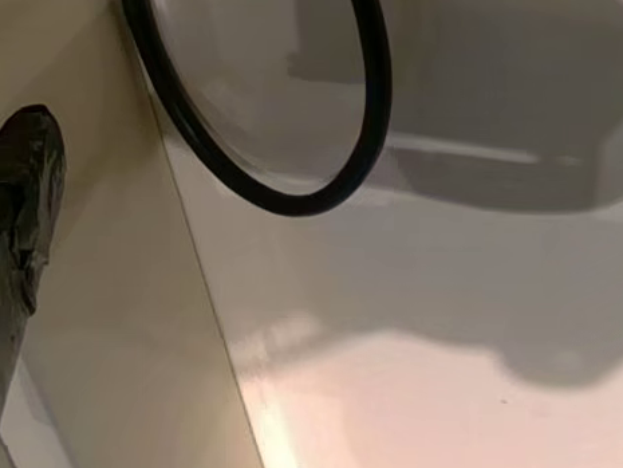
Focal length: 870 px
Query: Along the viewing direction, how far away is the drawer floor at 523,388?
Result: 0.207 m
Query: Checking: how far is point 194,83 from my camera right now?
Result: 0.180 m
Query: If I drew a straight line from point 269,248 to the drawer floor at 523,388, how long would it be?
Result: 0.069 m
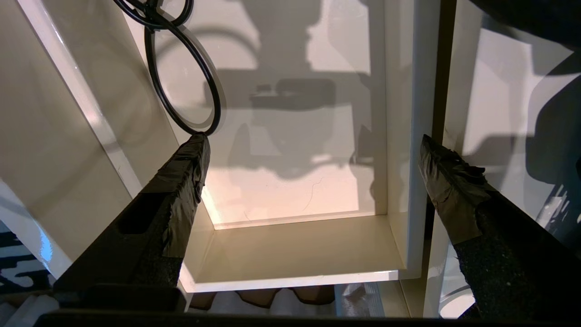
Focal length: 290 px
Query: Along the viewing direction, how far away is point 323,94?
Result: 0.219 m
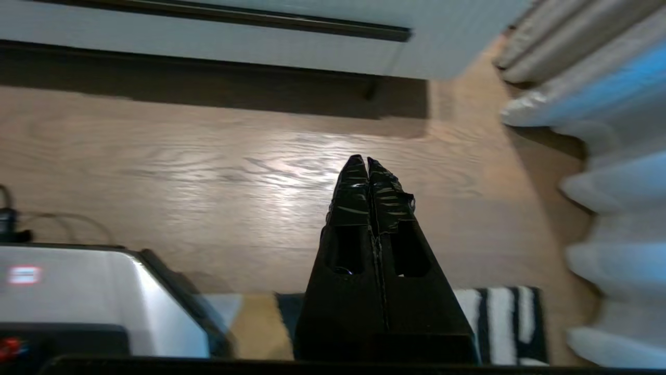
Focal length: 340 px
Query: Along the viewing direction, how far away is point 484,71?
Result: 0.816 m
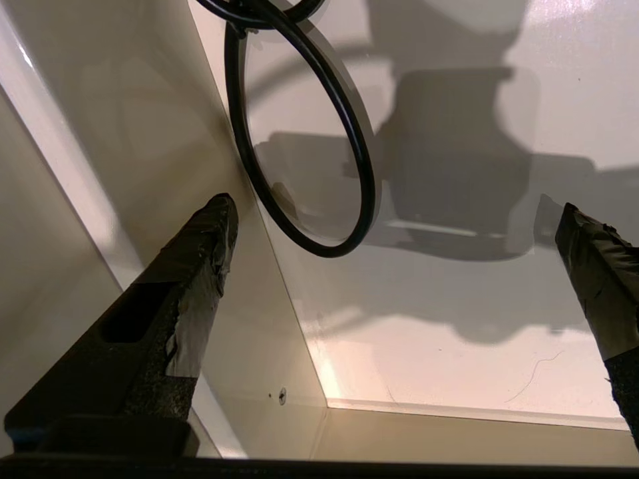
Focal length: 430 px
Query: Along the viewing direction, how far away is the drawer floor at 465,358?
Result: 0.196 m
